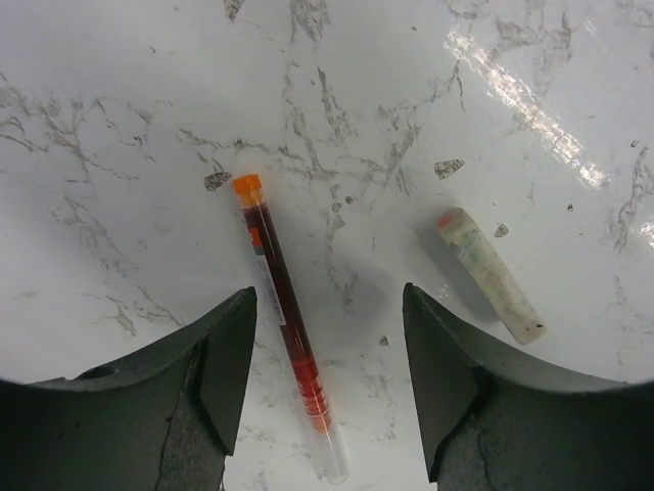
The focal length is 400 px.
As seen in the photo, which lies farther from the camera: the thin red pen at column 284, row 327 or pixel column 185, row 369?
It would be the thin red pen at column 284, row 327.
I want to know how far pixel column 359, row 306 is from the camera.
Maybe 164 mm.
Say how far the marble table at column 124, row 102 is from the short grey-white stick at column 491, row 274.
Looks like 142 mm.
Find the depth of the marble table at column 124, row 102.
Close to 139 mm.
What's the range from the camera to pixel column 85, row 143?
Its depth is about 143 mm.
